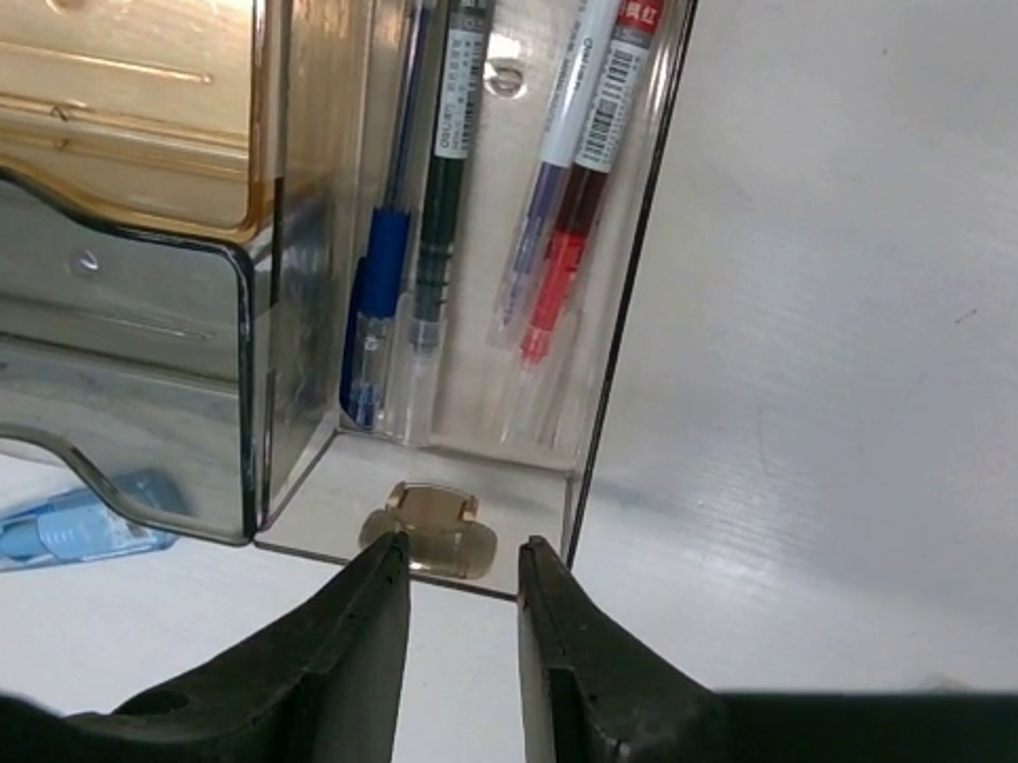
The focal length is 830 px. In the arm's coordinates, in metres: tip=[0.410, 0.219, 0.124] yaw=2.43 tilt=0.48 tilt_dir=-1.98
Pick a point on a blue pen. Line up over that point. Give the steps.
Blue pen: at (584, 57)
Going straight down, the gripper lands at: (529, 372)
Gap right in the image ≈ 0.013 m
Gap up in the image ≈ 0.084 m
Image right, in the arm's axes = (cos(yaw), sin(yaw)) = (cos(2.43), sin(2.43)) = (-0.757, 0.653)
Image up, in the arm's axes = (-sin(yaw), cos(yaw)) = (-0.653, -0.757)
Move = gap right · image right + gap up · image up = 0.013 · (-0.757, 0.653) + 0.084 · (-0.653, -0.757) = (-0.065, -0.055) m
Target = tip + move = (0.410, 0.219) + (-0.065, -0.055) = (0.345, 0.164) m
Length of the move = √((-0.065)² + (-0.055)²) = 0.085 m
Lined up before moving (within 0.02 m)? 0.085 ≥ 0.02, so no
